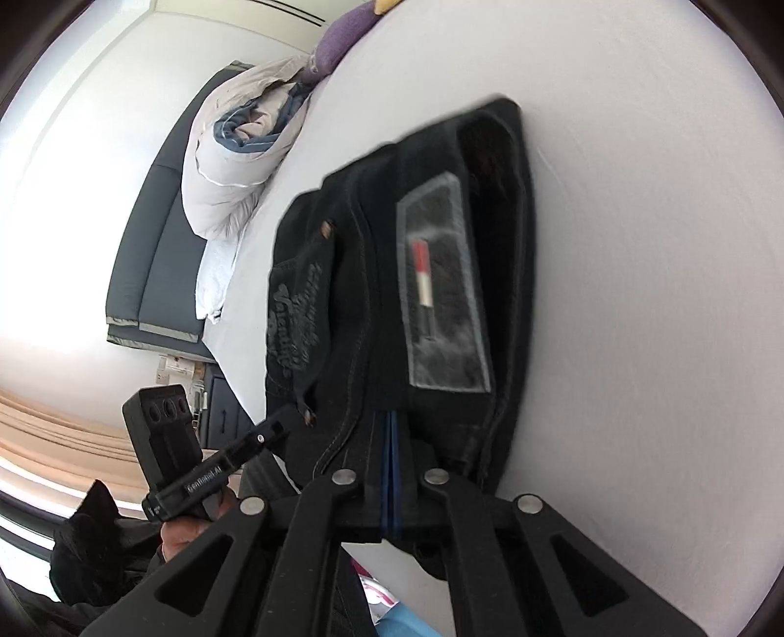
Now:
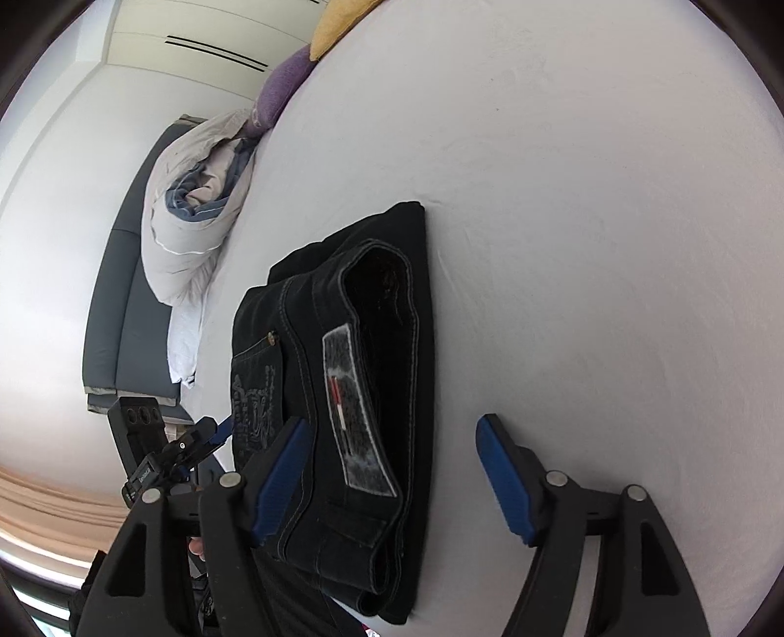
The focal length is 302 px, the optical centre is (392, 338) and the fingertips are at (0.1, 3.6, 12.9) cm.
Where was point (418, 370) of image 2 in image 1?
[524, 241]
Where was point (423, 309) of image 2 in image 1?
[528, 185]
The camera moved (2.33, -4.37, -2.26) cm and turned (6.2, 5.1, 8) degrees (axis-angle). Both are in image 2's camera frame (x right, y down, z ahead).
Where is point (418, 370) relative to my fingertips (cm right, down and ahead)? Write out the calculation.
In image 1: (524, 241)
Lens distortion: too large to triangulate
Depth ≈ 13.7 cm
Right of the camera = (x - centre x) * depth / focal length = (418 - 392) * 13.7 / 302 = 1.2 cm
Down from the camera = (y - centre y) * depth / focal length = (370 - 338) * 13.7 / 302 = 1.5 cm
Offset = (right, down, depth) - fingertips = (1.2, 1.5, 13.7) - (0.1, 3.6, 12.9) = (1.1, -2.1, 0.8) cm
Between the fingers? no
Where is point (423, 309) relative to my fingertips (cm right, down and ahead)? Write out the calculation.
In image 1: (528, 185)
Lens distortion: too large to triangulate
Depth ≈ 14.4 cm
Right of the camera = (x - centre x) * depth / focal length = (423 - 392) * 14.4 / 302 = 1.5 cm
Down from the camera = (y - centre y) * depth / focal length = (309 - 338) * 14.4 / 302 = -1.4 cm
Offset = (right, down, depth) - fingertips = (1.5, -1.4, 14.4) - (0.1, 3.6, 12.9) = (1.4, -5.0, 1.5) cm
Between the fingers? no
